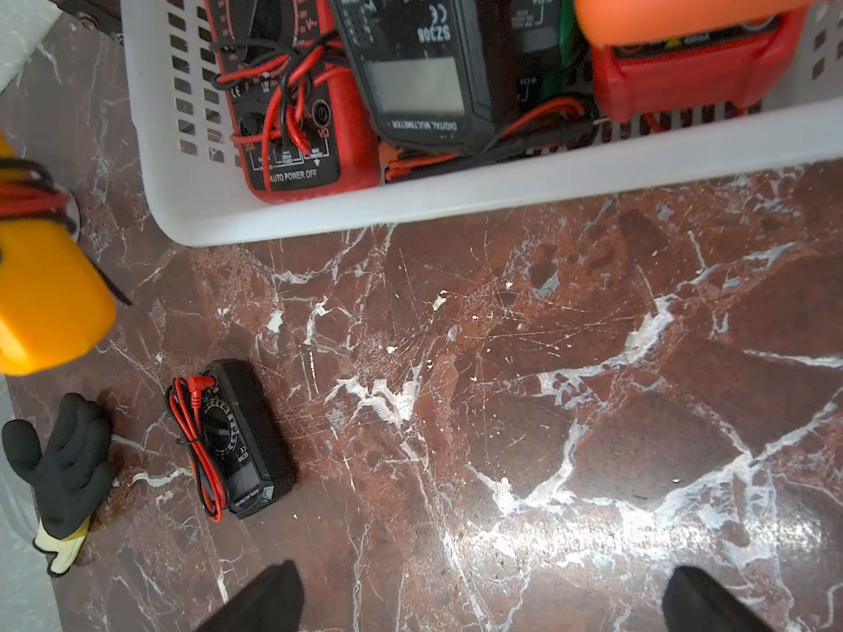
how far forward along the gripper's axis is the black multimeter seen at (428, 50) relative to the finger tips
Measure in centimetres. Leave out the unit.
11
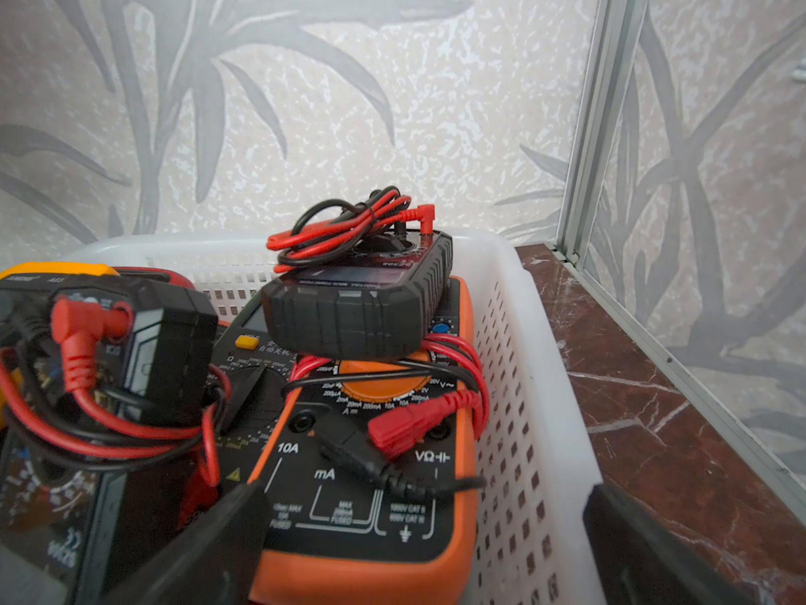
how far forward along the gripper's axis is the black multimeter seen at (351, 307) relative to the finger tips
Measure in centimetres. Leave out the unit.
4
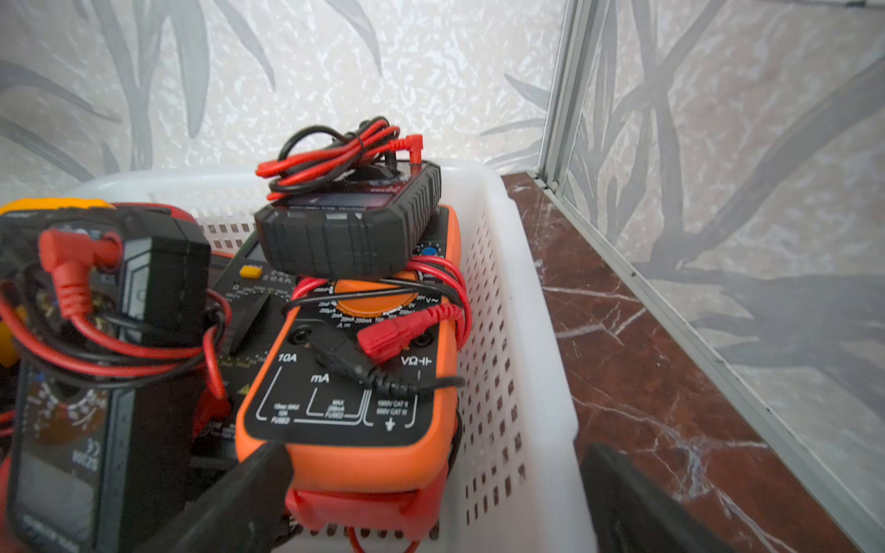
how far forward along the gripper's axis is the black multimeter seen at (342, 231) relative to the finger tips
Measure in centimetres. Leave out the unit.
5
